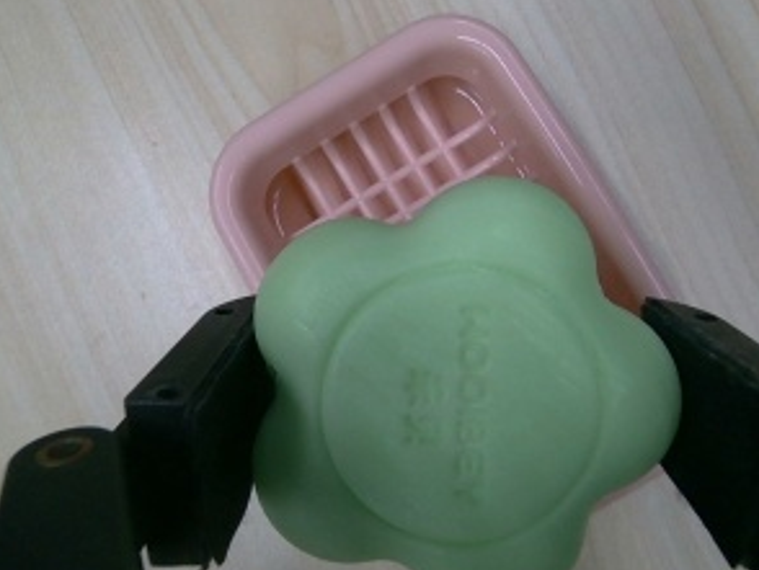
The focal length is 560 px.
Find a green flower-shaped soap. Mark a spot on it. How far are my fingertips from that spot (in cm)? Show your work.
Where the fingertips would meet: at (443, 321), depth ~ 11.2 cm
Green flower-shaped soap: at (473, 408), depth ~ 6.9 cm
Forward = object depth - fingertip depth = 6.9 - 11.2 = -4.3 cm
Right of the fingertips ~ 0.0 cm
Down from the fingertips ~ 0.8 cm
Straight-line distance = sqrt(forward**2 + right**2 + down**2) = sqrt((-4.3)**2 + 0.0**2 + 0.8**2) = 4.4 cm
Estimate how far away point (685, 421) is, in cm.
8.2
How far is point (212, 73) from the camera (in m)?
0.170
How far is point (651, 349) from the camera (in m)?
0.075
